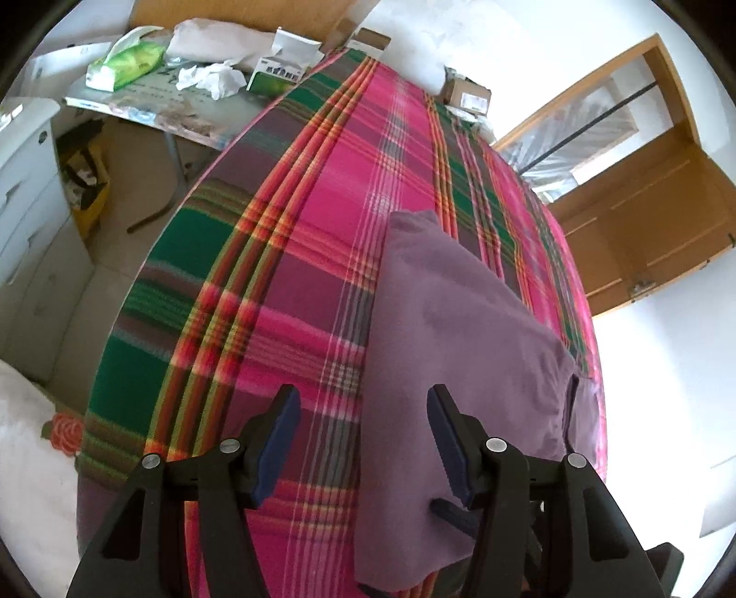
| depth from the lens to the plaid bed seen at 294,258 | 15.2 cm. |
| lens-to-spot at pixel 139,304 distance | 9.7 cm. |
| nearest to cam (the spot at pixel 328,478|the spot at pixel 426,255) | The spot at pixel 328,478. |
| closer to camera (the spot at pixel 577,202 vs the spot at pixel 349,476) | The spot at pixel 349,476. |
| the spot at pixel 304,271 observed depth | 15.2 cm. |
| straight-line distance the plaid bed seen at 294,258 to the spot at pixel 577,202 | 223.9 cm. |
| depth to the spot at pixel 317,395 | 13.3 cm. |
